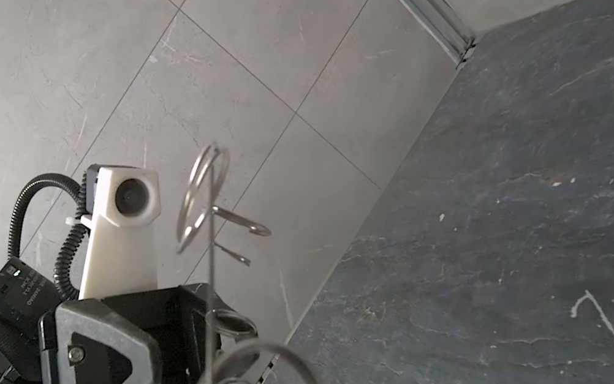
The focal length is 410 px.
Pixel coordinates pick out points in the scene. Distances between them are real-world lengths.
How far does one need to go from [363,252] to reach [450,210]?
0.144 m

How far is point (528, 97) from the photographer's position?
617 mm

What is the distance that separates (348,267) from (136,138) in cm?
39.5

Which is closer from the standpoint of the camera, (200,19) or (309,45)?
(200,19)

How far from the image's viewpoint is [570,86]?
57.5 centimetres

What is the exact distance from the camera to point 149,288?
0.776 feet

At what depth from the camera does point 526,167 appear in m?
0.544

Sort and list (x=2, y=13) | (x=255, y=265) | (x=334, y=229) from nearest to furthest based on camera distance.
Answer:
(x=2, y=13) < (x=255, y=265) < (x=334, y=229)

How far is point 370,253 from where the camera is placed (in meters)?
0.662

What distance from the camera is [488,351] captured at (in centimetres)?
43.4

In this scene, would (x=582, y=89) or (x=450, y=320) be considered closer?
(x=450, y=320)

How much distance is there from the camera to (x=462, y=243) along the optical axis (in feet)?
1.780

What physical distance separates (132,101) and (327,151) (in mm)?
354

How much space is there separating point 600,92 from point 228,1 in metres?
0.507

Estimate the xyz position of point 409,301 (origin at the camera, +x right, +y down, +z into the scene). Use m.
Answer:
(0.120, 0.129, 0.543)

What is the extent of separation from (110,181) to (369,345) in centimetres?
42.4

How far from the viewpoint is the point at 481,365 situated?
1.407 feet

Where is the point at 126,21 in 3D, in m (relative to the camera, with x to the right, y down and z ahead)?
(-0.287, -0.253, 0.627)

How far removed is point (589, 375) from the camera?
1.205ft

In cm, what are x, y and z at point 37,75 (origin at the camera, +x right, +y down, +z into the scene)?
(-41.2, -17.1, 57.2)

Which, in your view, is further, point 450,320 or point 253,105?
point 253,105

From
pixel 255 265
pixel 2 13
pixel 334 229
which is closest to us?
pixel 2 13

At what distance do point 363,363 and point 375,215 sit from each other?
248 millimetres
